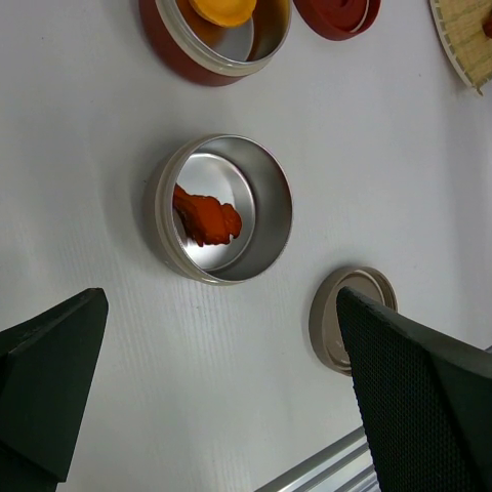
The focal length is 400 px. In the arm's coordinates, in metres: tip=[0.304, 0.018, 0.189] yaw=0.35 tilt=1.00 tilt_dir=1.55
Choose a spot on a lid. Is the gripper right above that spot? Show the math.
Lid: at (336, 19)
Spot straight below the gripper: (107, 278)
Error right in the picture ≈ 0.226 m
Error up in the picture ≈ 0.259 m
Picture right, in the arm's axes = (cos(yaw), sin(yaw)) = (cos(0.35), sin(0.35)) = (0.939, 0.343)
Picture up, in the arm's axes = (-sin(yaw), cos(yaw)) = (-0.343, 0.939)
Move = error right × picture right + error up × picture up = 0.226 × (0.939, 0.343) + 0.259 × (-0.343, 0.939) = (0.123, 0.321) m
New position = tip + move = (0.304, 0.018) + (0.123, 0.321) = (0.427, 0.339) m
Length of the move = √(0.123² + 0.321²) = 0.344 m
Lined up (within 0.02 m)? 0.344 ≥ 0.02, so no
